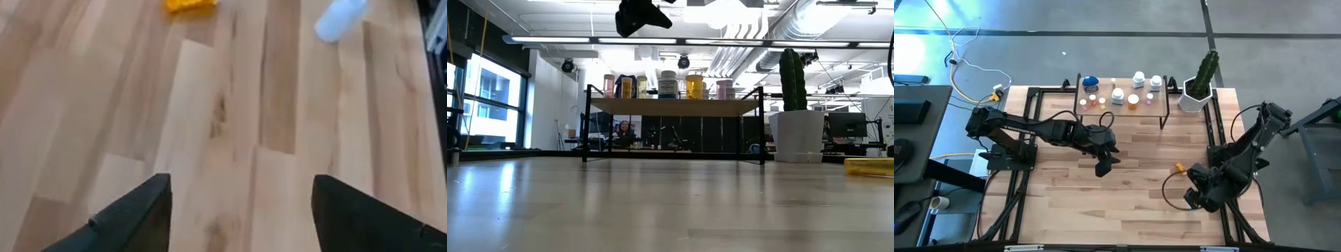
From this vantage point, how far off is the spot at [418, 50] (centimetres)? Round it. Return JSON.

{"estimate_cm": 52}

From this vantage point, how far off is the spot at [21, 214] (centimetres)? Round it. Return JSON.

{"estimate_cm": 29}

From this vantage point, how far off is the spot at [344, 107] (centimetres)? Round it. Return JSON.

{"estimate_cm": 44}

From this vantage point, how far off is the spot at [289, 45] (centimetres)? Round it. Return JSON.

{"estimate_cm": 45}

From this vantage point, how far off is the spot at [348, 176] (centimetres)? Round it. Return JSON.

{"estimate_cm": 40}

